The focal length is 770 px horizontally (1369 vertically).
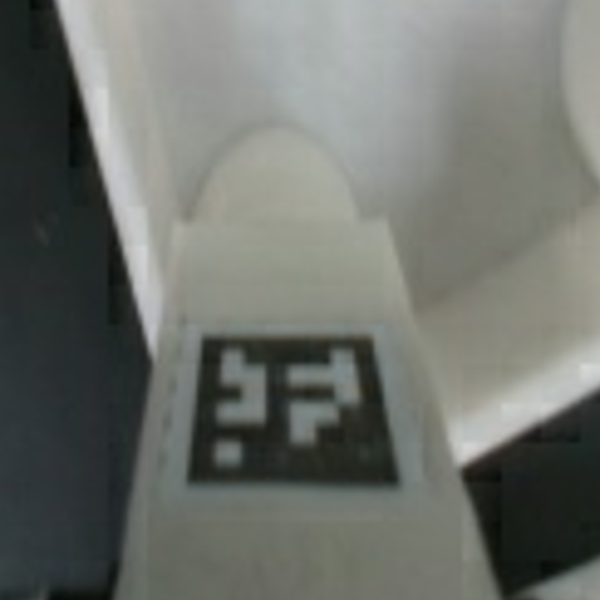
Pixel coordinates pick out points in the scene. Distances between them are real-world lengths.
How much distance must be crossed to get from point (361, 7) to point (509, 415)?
0.05m

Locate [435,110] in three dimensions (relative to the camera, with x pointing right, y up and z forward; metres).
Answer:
(0.023, 0.019, 0.137)

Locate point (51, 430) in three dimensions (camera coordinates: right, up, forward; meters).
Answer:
(-0.048, -0.014, 0.148)

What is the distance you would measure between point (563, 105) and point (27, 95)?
9.4 centimetres

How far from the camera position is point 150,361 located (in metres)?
0.15

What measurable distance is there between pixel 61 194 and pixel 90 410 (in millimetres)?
25

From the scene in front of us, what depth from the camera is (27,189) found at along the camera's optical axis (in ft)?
0.45

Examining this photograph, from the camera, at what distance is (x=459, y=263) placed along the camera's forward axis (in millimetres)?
143

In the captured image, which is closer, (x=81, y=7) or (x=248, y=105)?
(x=81, y=7)

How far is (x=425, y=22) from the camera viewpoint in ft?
0.44

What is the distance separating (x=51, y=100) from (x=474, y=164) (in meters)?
0.07

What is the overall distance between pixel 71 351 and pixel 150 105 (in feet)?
0.11

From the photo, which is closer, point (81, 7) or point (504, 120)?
point (81, 7)

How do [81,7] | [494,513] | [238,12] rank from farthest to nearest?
1. [494,513]
2. [238,12]
3. [81,7]

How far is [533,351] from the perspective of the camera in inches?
5.33

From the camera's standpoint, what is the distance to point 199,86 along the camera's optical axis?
13.4 centimetres

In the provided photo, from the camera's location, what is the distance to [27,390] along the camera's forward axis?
0.15 metres

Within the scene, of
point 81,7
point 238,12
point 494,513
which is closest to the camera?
point 81,7

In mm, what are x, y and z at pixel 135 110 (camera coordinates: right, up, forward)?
(-26, 17, 121)

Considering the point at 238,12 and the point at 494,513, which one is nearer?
the point at 238,12

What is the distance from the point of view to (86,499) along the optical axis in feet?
0.50

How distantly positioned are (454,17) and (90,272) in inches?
2.76

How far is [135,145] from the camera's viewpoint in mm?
117
